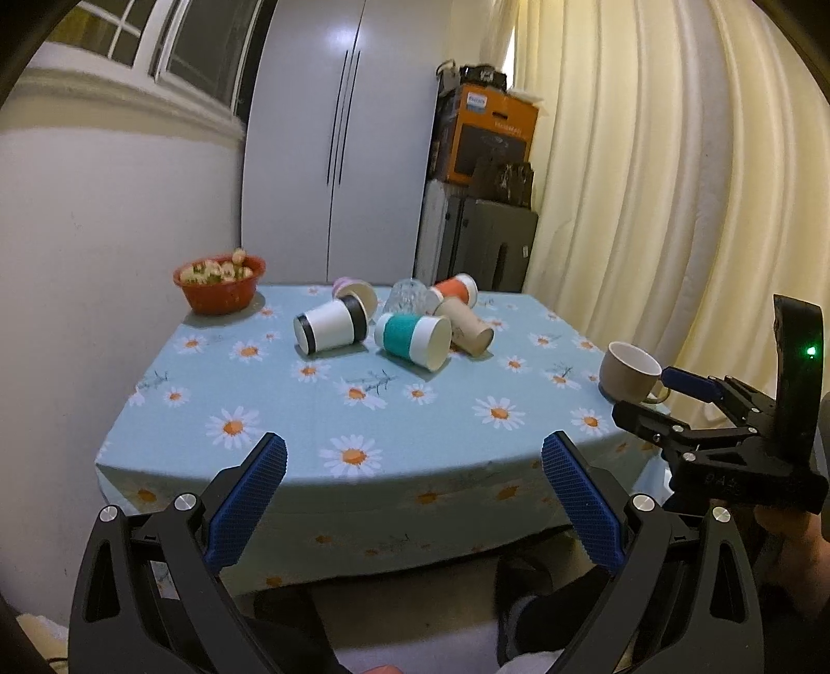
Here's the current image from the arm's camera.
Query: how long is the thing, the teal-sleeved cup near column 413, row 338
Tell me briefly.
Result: 0.105 m.
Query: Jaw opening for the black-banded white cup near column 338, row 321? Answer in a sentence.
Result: That'd be about 0.062 m.
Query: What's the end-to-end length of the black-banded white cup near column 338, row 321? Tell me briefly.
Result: Maybe 0.102 m.
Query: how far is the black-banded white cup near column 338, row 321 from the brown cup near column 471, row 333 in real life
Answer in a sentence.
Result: It's about 0.192 m.
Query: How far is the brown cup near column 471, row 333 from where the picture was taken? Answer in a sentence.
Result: That's 0.468 m.
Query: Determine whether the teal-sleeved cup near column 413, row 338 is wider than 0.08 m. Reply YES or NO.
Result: NO
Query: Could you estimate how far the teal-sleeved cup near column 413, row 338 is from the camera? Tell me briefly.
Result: Looks like 0.412 m.
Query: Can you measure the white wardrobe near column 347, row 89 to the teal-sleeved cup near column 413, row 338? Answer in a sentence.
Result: The distance is about 1.605 m.
